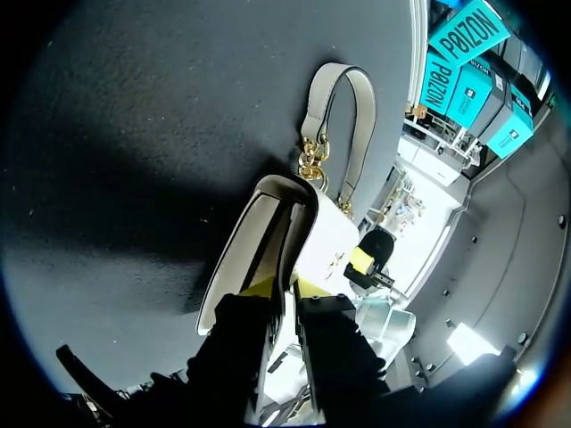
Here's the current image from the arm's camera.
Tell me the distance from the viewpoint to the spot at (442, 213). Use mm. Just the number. 4056
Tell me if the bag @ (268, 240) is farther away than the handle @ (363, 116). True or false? false
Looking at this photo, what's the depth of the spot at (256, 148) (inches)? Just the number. 3.7
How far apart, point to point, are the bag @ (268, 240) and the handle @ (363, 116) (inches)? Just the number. 5.8
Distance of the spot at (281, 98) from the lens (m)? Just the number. 0.085
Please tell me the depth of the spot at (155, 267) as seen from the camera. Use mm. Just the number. 80
